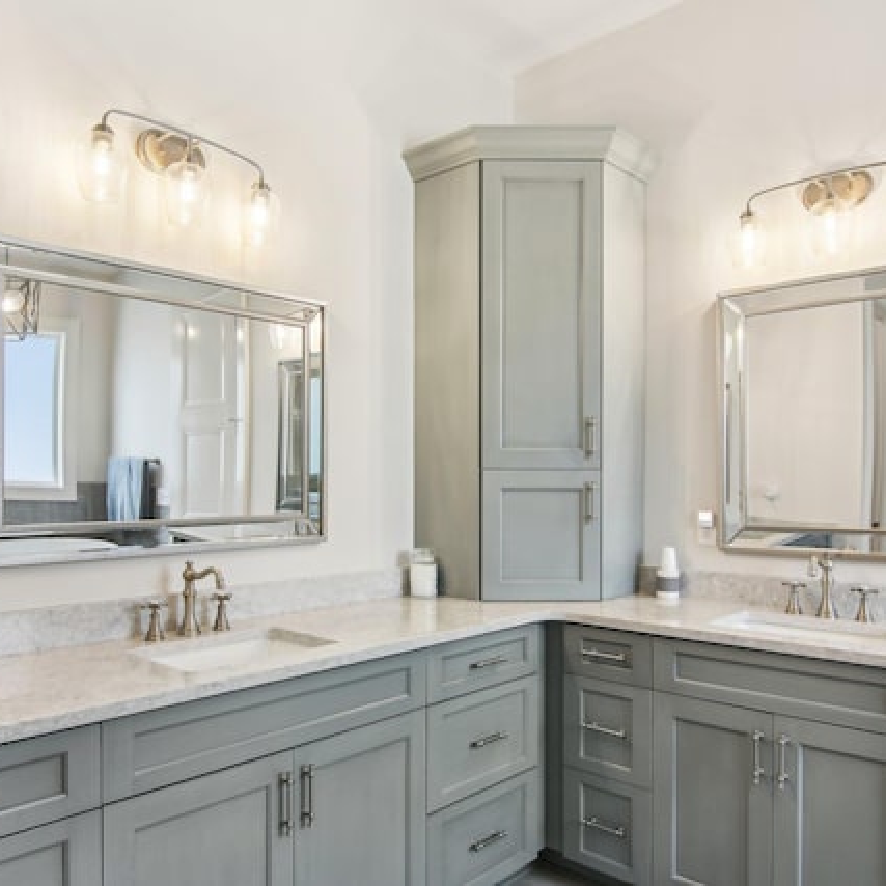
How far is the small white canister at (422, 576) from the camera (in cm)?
294.7
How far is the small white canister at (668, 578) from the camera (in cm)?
293.6
